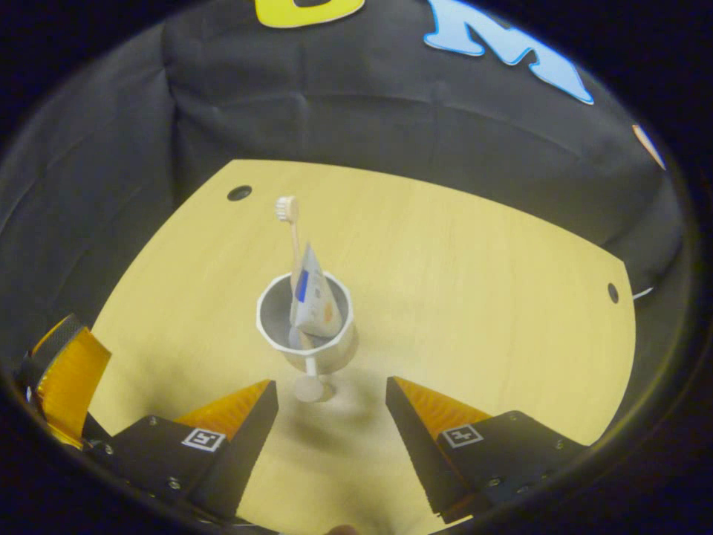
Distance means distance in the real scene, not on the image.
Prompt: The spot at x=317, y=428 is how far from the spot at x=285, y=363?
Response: 96 mm

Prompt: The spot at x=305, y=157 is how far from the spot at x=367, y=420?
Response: 641 mm

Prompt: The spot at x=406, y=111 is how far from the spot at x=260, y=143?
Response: 405 mm

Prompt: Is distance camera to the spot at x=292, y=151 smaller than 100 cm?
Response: Yes

